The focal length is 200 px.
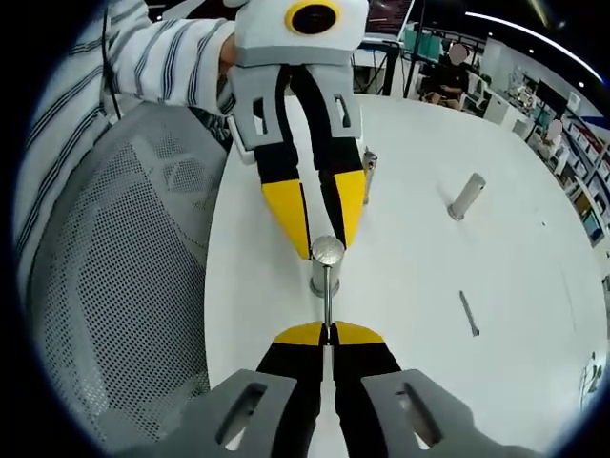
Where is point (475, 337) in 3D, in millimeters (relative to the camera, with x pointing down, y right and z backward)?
(103, 157, -136)

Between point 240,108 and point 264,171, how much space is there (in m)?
0.043

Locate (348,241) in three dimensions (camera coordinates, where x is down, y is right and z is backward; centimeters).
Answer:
(0.5, 1.9, -12.3)

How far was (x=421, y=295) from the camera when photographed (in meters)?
0.165

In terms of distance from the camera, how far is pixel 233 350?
0.138m

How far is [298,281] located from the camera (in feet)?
0.571

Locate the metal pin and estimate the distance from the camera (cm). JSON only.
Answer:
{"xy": [327, 259], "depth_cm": 11.7}

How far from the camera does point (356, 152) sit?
0.117 meters

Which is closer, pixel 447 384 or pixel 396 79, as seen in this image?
pixel 447 384

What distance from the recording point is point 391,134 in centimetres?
32.0

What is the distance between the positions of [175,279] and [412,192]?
304mm

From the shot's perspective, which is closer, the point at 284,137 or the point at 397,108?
the point at 284,137

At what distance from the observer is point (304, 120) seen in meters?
0.340

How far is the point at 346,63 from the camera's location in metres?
0.105

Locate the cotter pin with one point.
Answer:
(327, 293)

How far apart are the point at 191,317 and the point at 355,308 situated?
0.595 ft

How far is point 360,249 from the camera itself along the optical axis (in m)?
0.192

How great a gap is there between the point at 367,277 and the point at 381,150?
0.210 metres

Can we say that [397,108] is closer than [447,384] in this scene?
No
